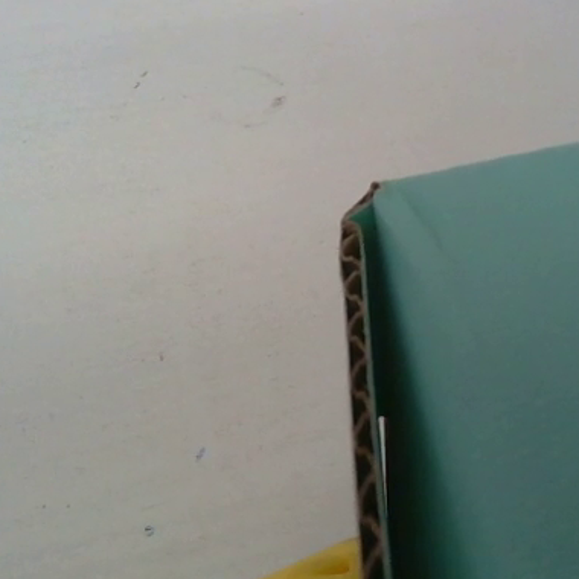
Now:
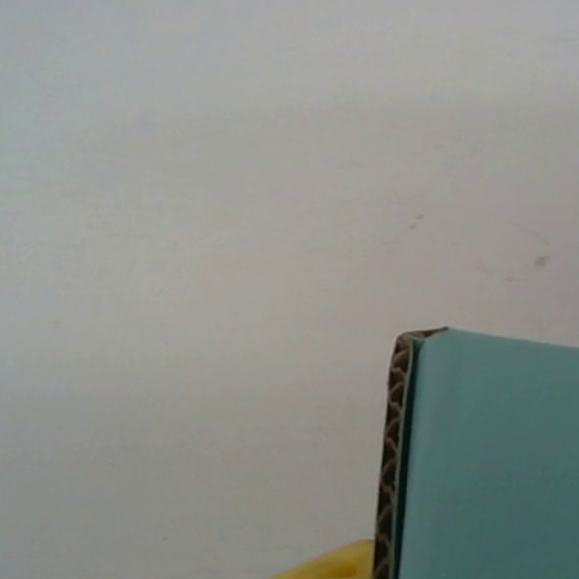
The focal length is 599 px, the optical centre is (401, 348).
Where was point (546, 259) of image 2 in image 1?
[285, 95]
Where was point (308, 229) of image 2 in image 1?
[19, 102]
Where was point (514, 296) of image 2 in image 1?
[256, 137]
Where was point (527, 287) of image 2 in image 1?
[269, 126]
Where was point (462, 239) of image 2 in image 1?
[194, 88]
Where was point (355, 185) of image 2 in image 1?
[66, 46]
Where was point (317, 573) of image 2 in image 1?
on the gripper
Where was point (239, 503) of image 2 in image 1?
out of view
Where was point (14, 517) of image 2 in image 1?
out of view
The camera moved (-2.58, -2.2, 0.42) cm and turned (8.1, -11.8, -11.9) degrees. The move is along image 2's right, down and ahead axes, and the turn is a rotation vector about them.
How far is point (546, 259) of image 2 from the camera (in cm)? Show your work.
In image 1: (285, 95)
Lens distortion: small
With the camera's turn undone = (285, 95) rotated by (-8.1, 11.8, 11.9) degrees = (454, 187)
Parallax in x = 454 − 546 = -92 px
Pixels from centre = 454 − 401 = 53 px
Depth = (focal length × move right − pixels from centre × move ahead) / parallax = (599 × (-2.58) − 53 × 0.42) / (-92) = (-1545.42 − 22.26) / (-92) = -1567.68 / (-92) = 17.0 cm
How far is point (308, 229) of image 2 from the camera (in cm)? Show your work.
In image 1: (19, 102)
Lens distortion: small
With the camera's turn undone = (19, 102) rotated by (-8.1, 11.8, 11.9) degrees = (228, 162)
Parallax in x = 228 − 308 = -80 px
Pixels from centre = 228 − 401 = -173 px
Depth = (focal length × move right − pixels from centre × move ahead) / parallax = (599 × (-2.58) − (-173) × 0.42) / (-80) = (-1545.42 − (-72.66)) / (-80) = -1472.76 / (-80) = 18.4 cm
